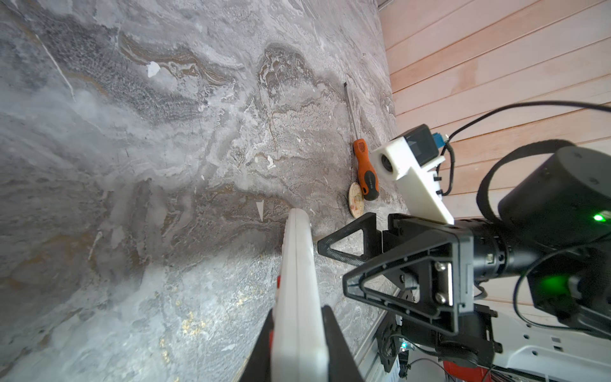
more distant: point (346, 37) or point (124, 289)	point (346, 37)
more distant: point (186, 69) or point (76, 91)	point (186, 69)
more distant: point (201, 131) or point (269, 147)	point (269, 147)
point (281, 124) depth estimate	25.0 cm
